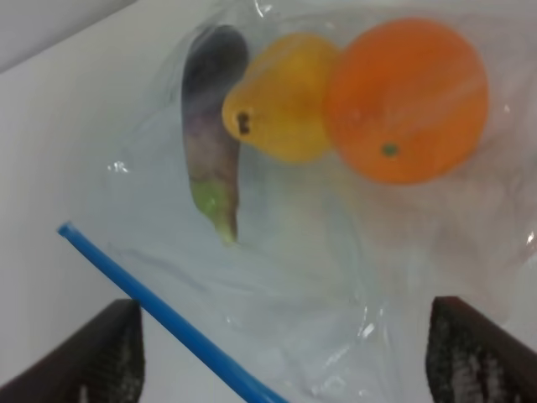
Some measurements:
**Question:** Fingertips: closer than 20 in to the bag at (277, 276)? Reply YES or NO.
**Answer:** YES

